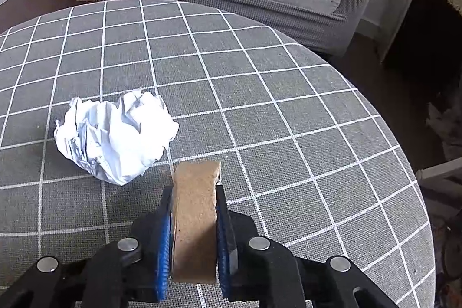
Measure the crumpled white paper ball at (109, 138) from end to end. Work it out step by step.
Physical size ≈ 5.3 cm
Edge pixels: (87, 172), (141, 90)
Apparent size = √((141 - 87)² + (172 - 90)²) = 98 px
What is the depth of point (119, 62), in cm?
21.3
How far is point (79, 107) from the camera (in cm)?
13.7
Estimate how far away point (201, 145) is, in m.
0.164
